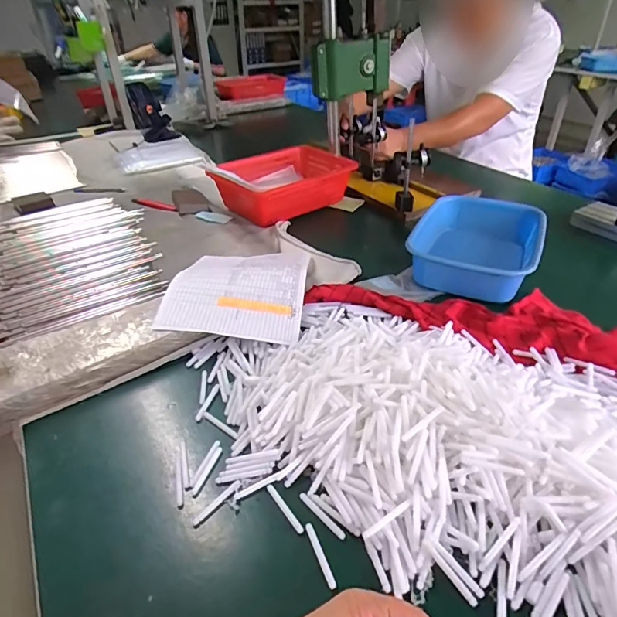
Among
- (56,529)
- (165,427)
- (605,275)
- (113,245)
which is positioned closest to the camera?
(56,529)

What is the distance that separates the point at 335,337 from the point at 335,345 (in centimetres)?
2.8

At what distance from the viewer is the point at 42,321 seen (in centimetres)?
61.5

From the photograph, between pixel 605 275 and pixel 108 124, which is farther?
pixel 108 124

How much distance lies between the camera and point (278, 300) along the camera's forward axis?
66.7cm

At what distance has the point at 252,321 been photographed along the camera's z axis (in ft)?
2.105

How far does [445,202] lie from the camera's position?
0.864 metres

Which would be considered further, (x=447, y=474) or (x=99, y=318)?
(x=99, y=318)

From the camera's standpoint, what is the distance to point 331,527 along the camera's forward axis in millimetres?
413

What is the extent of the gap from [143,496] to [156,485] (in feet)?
0.050

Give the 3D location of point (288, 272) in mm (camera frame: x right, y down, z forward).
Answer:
(-32, -59, 715)

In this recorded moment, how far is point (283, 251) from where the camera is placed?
853 mm

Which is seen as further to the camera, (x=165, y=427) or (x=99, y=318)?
(x=99, y=318)

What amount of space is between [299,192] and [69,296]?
19.50 inches

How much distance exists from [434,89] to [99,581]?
1.547 meters

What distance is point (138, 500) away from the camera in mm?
441

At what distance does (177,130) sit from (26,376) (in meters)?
1.295

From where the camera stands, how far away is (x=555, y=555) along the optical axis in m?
0.380

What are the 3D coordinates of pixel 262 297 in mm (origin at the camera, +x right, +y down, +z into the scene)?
(-70, -17, 667)

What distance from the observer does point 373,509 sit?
1.359 ft

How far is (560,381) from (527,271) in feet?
0.657

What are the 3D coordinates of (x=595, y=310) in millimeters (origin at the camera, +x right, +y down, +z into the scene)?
(619, 4, 945)

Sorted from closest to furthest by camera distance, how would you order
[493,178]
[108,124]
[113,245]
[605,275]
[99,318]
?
[99,318]
[113,245]
[605,275]
[493,178]
[108,124]
